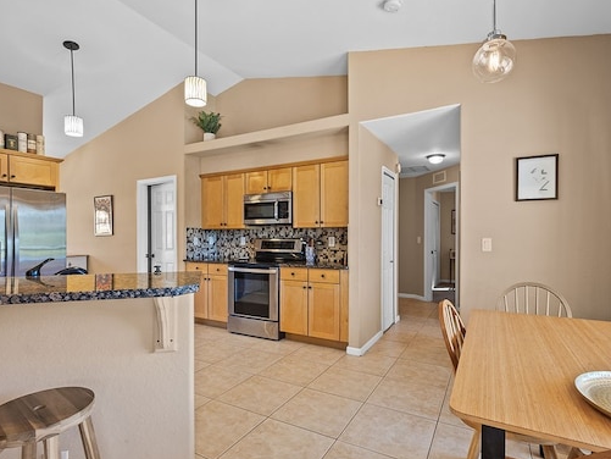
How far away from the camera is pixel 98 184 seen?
5.67m

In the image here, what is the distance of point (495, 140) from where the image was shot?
306cm

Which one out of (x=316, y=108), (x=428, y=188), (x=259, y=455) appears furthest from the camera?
(x=428, y=188)

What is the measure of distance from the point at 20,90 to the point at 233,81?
258 cm

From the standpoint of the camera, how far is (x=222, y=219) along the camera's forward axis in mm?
4853

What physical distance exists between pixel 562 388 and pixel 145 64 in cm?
503

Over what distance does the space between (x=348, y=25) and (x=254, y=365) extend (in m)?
3.31

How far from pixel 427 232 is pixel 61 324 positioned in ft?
20.0

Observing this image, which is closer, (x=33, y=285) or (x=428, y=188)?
(x=33, y=285)

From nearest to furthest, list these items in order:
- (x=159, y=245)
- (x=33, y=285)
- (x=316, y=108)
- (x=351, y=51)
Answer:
(x=33, y=285), (x=351, y=51), (x=316, y=108), (x=159, y=245)

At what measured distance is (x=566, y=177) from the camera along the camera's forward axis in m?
2.88

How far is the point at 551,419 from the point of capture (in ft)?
3.29

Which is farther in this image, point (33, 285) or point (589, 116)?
point (589, 116)

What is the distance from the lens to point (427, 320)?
4.98m

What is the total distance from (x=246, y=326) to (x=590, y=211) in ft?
12.0

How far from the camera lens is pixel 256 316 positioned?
4.22 metres

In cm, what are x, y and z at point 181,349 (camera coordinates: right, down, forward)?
(-56, 54, 153)

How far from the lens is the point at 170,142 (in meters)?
4.92

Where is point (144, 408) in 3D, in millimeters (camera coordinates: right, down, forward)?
(-724, 800, 1525)

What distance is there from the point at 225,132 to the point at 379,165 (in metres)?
2.31

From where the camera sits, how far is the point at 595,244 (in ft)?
9.25

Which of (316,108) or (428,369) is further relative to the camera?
(316,108)

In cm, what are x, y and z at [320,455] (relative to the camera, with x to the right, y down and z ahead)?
(8, 132, 201)
